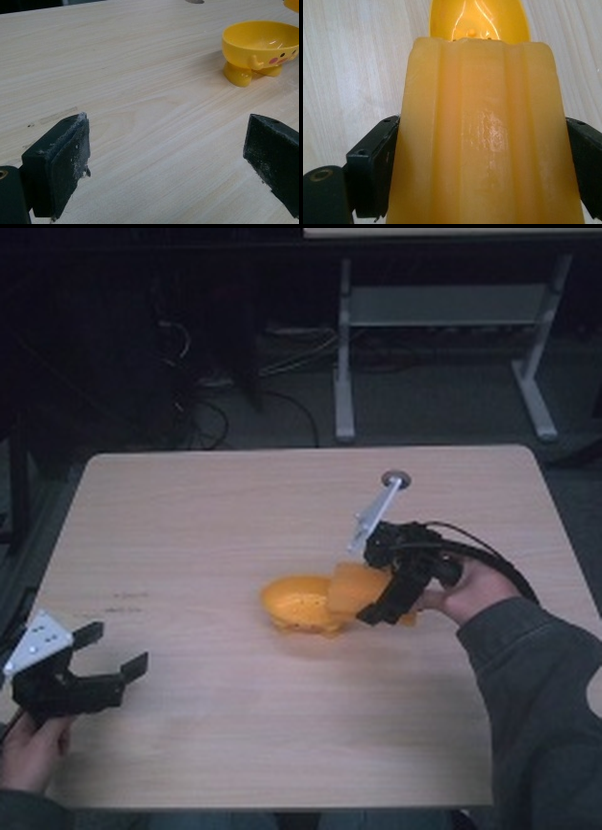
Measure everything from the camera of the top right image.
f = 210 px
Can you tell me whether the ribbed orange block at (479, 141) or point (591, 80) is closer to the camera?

The ribbed orange block at (479, 141).

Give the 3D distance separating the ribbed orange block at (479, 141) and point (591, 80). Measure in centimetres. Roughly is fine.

20 cm.

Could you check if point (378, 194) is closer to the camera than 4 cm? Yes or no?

No.

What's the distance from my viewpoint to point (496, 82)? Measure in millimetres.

83 mm.

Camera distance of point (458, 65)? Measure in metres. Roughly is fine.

0.09 m.

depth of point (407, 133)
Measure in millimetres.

79 mm.

